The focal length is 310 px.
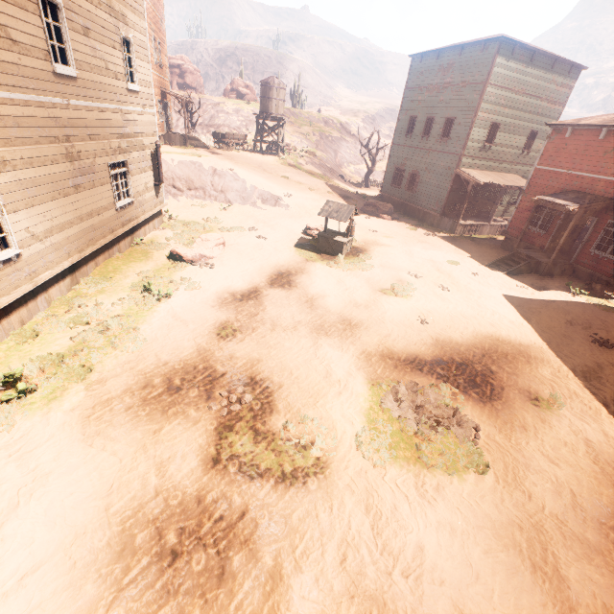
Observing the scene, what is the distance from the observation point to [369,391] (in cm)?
727

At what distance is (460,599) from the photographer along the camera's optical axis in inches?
165

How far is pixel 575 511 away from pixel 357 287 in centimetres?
858

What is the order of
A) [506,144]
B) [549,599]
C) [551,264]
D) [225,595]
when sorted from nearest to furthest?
[225,595], [549,599], [551,264], [506,144]

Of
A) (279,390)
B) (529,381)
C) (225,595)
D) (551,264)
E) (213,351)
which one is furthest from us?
(551,264)

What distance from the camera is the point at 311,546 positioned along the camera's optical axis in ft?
14.8

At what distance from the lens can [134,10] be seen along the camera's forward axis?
11.3 metres

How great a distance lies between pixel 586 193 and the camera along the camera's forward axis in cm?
1521

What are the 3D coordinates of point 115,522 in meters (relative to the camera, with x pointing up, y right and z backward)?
(-3.12, -2.77, -4.45)

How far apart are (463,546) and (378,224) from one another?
19920 mm

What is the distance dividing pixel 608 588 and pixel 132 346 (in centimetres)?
986

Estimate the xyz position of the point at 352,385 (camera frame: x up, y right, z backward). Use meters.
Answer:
(-1.90, 1.10, -7.44)

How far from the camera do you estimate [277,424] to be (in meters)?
6.23

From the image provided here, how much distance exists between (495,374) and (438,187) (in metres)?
18.3

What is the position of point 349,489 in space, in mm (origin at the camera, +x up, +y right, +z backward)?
(-3151, 736, -5293)

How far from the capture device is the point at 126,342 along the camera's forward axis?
776 cm

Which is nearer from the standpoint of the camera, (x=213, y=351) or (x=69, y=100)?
(x=213, y=351)

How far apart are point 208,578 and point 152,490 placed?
1574mm

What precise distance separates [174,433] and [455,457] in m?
5.37

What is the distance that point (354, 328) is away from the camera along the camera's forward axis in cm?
960

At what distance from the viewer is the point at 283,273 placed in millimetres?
12586

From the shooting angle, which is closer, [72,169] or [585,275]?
[72,169]

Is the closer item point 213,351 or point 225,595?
point 225,595
